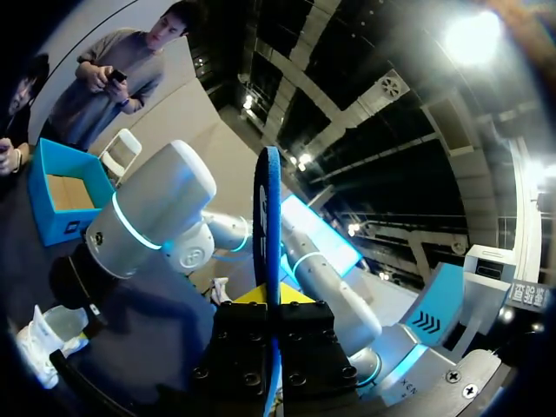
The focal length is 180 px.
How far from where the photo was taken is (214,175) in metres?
2.298

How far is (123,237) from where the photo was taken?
15.2 cm

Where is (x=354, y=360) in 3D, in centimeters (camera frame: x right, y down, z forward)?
(16.9, 32.5, 27.8)

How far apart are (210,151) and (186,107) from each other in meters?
0.738

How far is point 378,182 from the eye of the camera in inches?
201.21

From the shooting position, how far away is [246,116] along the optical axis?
24.366ft

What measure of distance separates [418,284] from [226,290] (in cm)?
784.6

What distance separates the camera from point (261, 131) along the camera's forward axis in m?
7.611

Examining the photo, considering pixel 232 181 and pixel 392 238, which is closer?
pixel 232 181

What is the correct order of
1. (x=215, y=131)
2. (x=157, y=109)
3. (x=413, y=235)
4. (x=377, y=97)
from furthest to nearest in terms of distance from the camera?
1. (x=413, y=235)
2. (x=377, y=97)
3. (x=215, y=131)
4. (x=157, y=109)

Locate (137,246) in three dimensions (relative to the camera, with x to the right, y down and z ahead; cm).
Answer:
(-16.0, 3.9, 16.5)

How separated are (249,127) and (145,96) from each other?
24.892ft

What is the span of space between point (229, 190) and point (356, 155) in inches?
171.93

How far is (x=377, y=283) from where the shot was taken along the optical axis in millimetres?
2568

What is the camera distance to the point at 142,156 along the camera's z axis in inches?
75.85

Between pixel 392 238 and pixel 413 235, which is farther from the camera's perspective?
pixel 392 238

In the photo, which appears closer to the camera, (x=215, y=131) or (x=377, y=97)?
(x=215, y=131)

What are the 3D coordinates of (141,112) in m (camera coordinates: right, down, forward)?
(-1.656, -1.225, 1.538)

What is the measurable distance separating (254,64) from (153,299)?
6.971m

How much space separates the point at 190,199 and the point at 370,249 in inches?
330.82

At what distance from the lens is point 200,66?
4.300 metres

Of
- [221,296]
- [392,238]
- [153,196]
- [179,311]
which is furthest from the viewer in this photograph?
[392,238]

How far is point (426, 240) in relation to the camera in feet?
15.214
